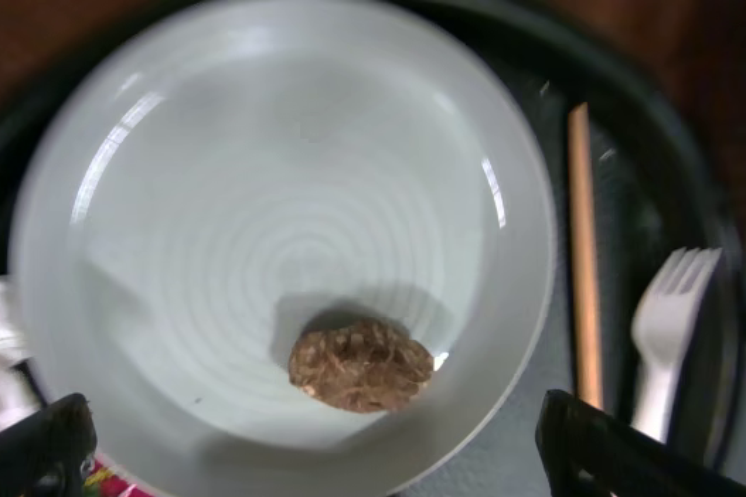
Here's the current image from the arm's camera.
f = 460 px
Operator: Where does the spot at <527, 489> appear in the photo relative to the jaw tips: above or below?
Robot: below
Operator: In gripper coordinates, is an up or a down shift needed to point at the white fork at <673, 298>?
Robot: down
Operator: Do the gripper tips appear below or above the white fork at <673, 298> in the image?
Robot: below
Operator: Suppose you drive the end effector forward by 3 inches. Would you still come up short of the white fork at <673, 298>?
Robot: yes
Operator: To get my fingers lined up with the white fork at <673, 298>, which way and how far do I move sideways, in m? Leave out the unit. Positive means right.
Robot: 0.161
